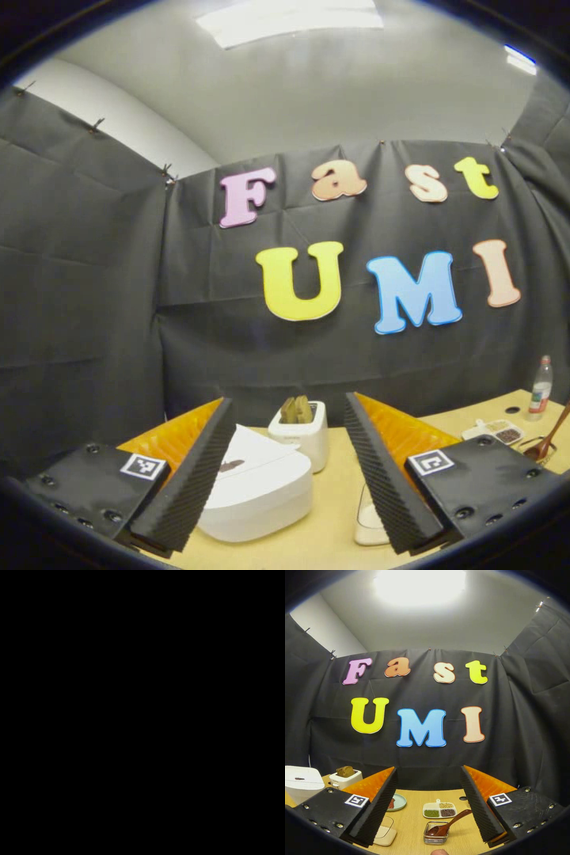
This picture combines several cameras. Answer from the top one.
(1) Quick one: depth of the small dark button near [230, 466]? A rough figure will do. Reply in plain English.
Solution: The depth of the small dark button near [230, 466] is 29 centimetres.
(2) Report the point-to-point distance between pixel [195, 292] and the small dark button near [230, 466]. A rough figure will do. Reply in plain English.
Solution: The distance separating pixel [195, 292] and the small dark button near [230, 466] is roughly 90 centimetres.
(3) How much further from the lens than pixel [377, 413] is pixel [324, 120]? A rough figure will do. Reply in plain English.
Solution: The range offset of pixel [324, 120] beyond pixel [377, 413] is 202 centimetres.
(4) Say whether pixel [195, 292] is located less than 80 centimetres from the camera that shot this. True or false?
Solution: false
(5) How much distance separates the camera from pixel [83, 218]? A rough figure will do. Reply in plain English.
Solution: The range from the camera to pixel [83, 218] is 76 centimetres.
